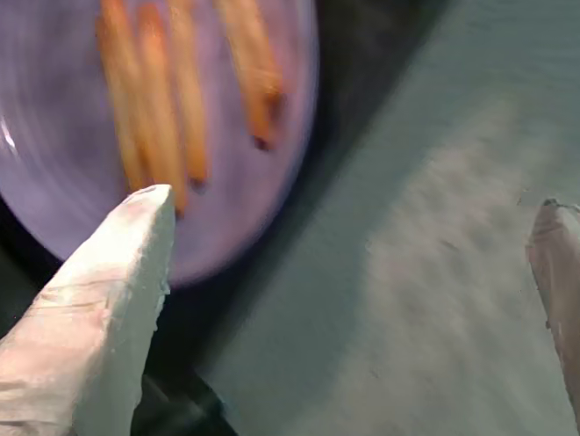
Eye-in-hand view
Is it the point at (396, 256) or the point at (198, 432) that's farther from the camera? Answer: the point at (198, 432)
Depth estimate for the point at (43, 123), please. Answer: 30.8 centimeters
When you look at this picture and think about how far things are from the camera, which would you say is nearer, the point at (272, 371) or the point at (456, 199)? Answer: the point at (456, 199)
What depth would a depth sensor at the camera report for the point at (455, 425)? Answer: 29.2 centimeters
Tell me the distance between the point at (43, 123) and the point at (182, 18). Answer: 10.5 centimeters
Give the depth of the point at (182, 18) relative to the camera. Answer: 25.7 centimeters
